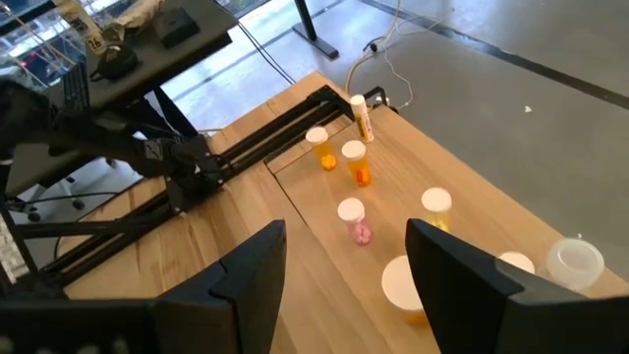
Between the surface at (x=460, y=57) and the surface at (x=532, y=288), which is further from where the shot was taken?
1) the surface at (x=532, y=288)
2) the surface at (x=460, y=57)
2)
The surface at (x=376, y=57) and the surface at (x=302, y=39): which of them is farther from the lens?
1) the surface at (x=376, y=57)
2) the surface at (x=302, y=39)
2)
depth check: the surface at (x=416, y=99) beyond the surface at (x=273, y=250)?
1) No
2) Yes
2)
